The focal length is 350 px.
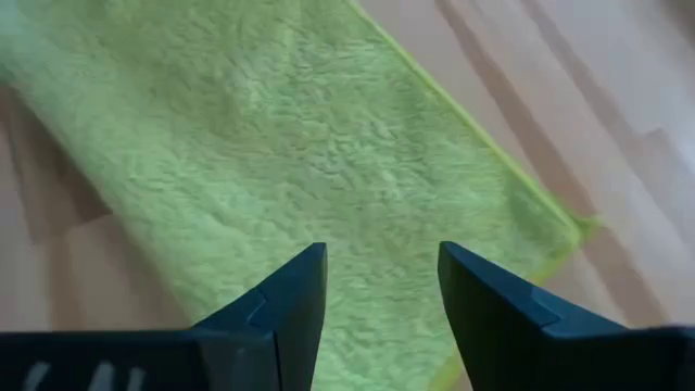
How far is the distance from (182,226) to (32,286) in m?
0.066

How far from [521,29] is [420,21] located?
5.3cm

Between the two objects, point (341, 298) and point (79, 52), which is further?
point (79, 52)

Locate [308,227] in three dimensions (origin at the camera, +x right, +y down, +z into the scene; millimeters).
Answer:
(-17, 13, 153)

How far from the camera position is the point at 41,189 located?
15.5 centimetres

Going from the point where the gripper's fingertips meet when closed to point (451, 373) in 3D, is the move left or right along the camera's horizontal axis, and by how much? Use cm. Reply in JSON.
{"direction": "right", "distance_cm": 3.0}

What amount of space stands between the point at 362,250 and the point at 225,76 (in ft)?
0.344

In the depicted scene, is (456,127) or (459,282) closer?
(459,282)

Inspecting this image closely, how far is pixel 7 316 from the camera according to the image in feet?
0.463

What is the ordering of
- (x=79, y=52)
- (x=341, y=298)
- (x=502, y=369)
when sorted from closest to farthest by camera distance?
(x=502, y=369)
(x=341, y=298)
(x=79, y=52)

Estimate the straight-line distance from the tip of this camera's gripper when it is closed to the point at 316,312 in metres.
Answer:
0.031

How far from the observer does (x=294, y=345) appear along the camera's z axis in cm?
6.7

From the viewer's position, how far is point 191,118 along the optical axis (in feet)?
0.539

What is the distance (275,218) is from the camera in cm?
15.3

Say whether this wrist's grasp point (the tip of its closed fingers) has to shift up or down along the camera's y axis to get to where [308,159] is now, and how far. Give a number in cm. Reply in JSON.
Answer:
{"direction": "up", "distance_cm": 3.6}

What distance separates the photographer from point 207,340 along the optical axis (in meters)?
0.035

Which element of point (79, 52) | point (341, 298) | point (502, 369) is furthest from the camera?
point (79, 52)

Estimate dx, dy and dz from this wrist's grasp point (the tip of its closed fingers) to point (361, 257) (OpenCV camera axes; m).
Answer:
(-0.006, 0.007, 0.040)

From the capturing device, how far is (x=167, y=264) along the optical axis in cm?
14.7

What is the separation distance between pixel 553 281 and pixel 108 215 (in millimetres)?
195

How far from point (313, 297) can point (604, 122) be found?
0.170 meters

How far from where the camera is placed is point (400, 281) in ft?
0.481

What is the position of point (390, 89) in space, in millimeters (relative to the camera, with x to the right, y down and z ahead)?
(20, -52, 170)

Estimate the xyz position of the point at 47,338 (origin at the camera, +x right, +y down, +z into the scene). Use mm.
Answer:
(-30, 14, 35)

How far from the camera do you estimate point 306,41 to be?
17.5 centimetres

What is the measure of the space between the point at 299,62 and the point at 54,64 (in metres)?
0.117

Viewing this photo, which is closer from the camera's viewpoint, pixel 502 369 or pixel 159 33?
pixel 502 369
